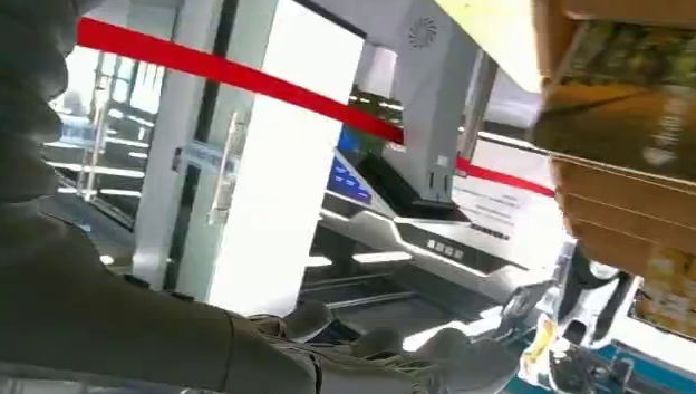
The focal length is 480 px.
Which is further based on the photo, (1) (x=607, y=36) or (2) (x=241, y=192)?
(2) (x=241, y=192)

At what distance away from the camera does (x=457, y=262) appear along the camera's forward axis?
26.894 ft

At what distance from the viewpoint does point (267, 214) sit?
3722 mm

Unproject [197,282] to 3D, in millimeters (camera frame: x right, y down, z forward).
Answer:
(-1102, 637, 3638)

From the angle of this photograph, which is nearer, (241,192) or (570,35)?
(570,35)

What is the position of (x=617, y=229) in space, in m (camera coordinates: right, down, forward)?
(0.125, 0.015, 0.214)

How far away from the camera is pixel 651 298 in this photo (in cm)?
19.8

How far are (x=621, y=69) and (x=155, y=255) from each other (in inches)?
170.60

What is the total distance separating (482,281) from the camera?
7.84m

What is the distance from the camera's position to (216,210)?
351.4 cm

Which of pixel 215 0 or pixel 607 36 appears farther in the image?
pixel 215 0

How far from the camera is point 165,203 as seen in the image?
403.6cm

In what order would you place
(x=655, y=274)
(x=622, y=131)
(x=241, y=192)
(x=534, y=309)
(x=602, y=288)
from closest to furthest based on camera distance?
1. (x=622, y=131)
2. (x=655, y=274)
3. (x=602, y=288)
4. (x=241, y=192)
5. (x=534, y=309)

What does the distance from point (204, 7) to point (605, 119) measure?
13.852ft

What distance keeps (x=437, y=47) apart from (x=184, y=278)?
2.99 meters

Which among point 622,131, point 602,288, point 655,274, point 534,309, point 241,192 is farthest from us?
point 534,309

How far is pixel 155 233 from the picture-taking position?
4.11m

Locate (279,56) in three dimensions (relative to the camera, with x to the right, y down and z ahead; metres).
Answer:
(-0.468, -0.970, 3.425)

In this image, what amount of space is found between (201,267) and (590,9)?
3.73 metres

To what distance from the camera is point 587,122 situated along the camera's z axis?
0.11 meters

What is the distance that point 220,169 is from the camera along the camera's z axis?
346.9cm

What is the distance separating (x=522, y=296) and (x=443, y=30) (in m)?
4.28

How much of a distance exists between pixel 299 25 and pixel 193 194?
1490 millimetres
